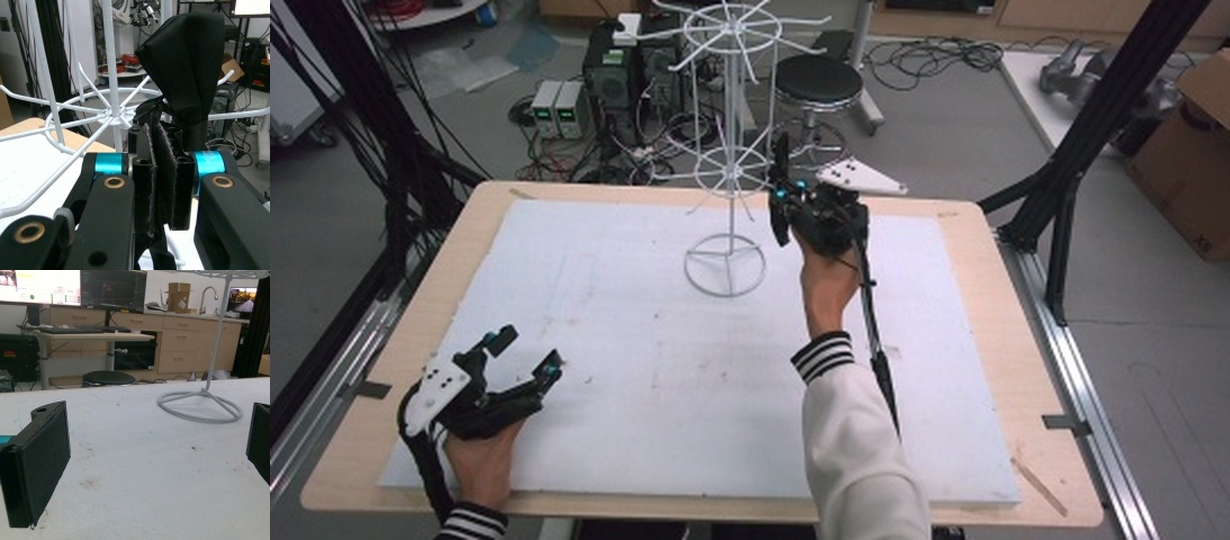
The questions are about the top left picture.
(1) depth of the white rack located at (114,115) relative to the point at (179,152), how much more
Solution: 8.4 cm.
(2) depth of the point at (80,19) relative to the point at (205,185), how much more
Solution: 213.8 cm.
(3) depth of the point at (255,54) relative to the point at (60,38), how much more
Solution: 120.5 cm.
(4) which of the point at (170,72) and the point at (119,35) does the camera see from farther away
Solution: The point at (119,35).
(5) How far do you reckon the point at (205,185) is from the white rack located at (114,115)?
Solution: 11.1 cm.
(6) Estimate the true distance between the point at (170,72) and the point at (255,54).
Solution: 269.3 cm.
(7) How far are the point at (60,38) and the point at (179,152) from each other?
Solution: 131.2 cm.
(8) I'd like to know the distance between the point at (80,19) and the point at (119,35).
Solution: 72.0 cm.
